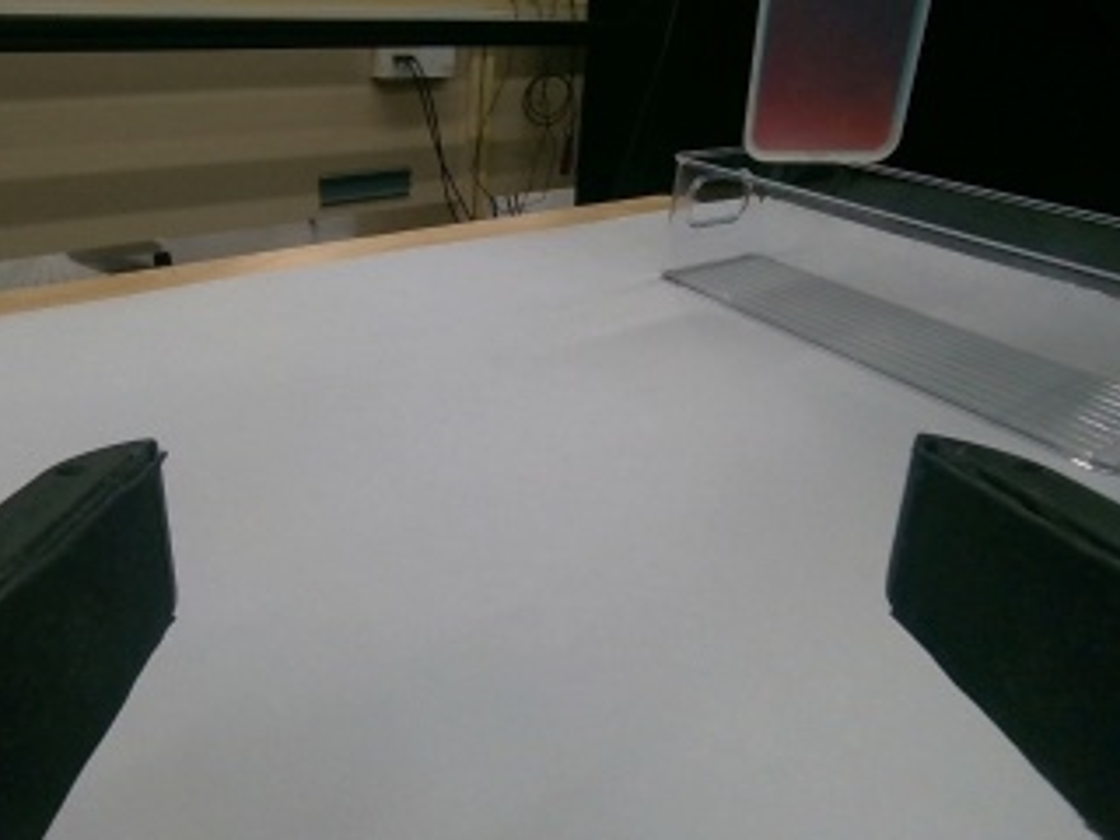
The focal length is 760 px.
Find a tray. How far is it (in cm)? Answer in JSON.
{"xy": [936, 334], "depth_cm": 37.3}
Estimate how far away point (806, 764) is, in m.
0.177
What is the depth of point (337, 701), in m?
0.189
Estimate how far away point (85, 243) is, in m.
1.338
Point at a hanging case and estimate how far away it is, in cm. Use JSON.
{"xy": [838, 78], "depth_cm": 36.6}
